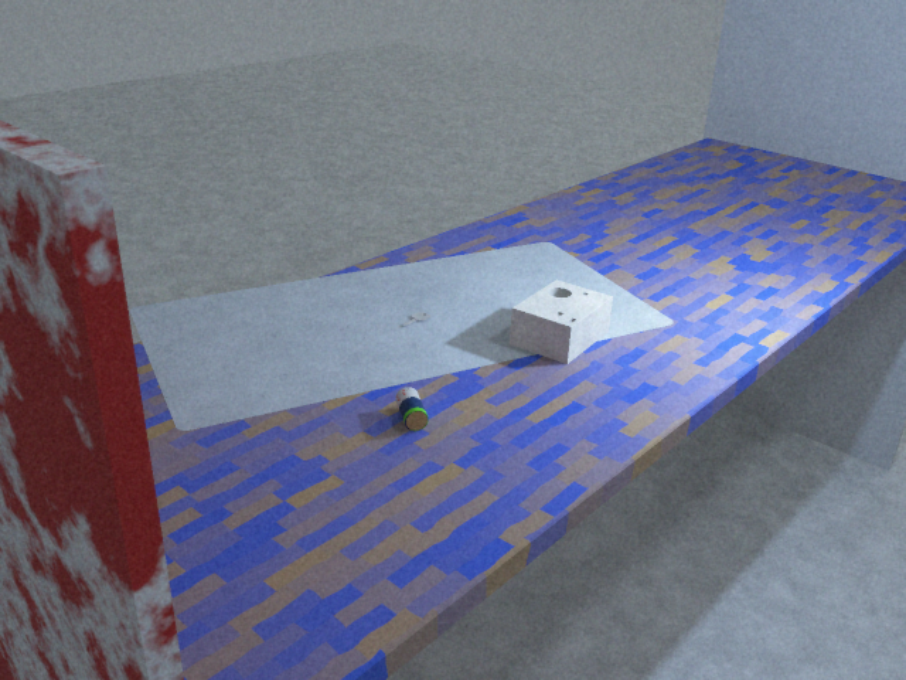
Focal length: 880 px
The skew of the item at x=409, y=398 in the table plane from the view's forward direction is 16 deg.
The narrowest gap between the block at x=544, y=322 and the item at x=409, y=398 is 19.1 cm.
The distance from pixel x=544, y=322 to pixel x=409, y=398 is 22.3 cm.
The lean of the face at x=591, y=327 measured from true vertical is 0 deg.
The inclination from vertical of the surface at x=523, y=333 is 0 deg.
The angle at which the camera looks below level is 28 deg.
